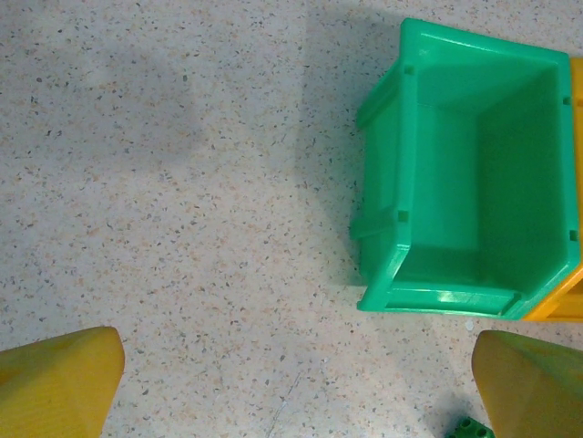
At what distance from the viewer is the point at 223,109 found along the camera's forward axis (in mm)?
268

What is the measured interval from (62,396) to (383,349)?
9.09 inches

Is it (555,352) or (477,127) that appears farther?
(477,127)

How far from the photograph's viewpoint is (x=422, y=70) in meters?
0.25

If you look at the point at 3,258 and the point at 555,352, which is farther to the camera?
the point at 3,258

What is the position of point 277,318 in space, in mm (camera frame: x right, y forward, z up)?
(-10, 252, -71)

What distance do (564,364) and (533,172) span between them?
21.5cm

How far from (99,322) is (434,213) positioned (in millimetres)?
257

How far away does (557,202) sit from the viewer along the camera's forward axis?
0.725 ft

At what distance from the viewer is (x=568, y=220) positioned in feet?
0.71

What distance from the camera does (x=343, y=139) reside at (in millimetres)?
282

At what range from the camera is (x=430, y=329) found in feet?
0.89

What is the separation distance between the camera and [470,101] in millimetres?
284

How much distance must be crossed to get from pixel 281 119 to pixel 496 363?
0.752 ft

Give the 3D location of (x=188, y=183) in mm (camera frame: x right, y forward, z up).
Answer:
(-74, 254, 25)

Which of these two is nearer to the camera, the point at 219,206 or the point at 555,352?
the point at 555,352

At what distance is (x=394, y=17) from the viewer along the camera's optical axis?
0.31 metres
